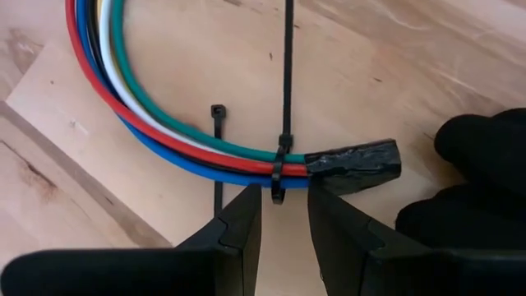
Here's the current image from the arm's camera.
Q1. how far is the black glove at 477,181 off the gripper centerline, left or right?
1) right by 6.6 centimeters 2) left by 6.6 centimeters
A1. 1

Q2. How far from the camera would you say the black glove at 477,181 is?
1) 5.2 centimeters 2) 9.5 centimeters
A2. 2

